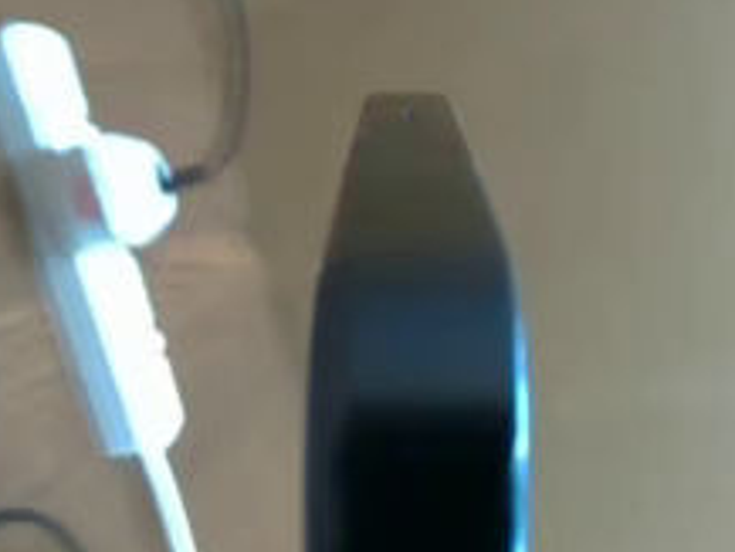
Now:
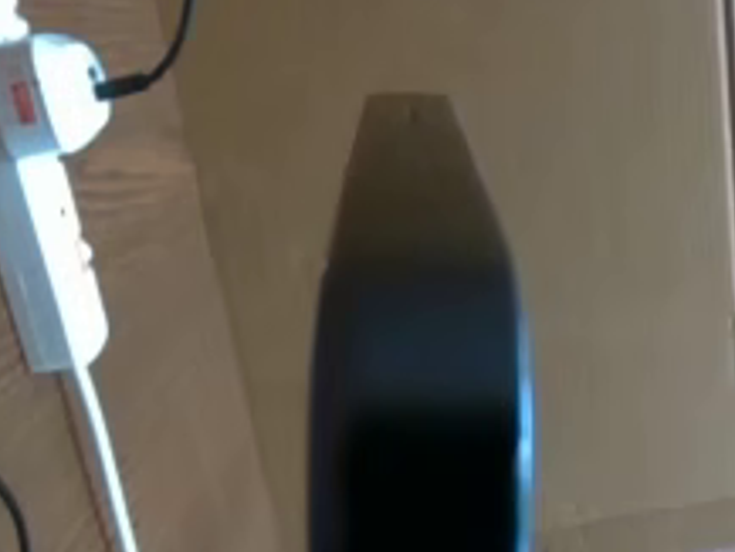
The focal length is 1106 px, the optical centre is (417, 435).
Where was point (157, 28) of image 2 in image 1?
[217, 126]
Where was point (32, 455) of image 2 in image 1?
[109, 539]
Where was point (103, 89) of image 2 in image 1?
[168, 184]
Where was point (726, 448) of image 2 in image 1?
out of view
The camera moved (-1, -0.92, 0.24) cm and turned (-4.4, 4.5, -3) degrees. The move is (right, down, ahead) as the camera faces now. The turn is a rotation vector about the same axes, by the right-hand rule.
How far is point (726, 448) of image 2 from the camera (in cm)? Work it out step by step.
In image 1: out of view, so can't triangulate
Estimated depth ≈ 95.1 cm
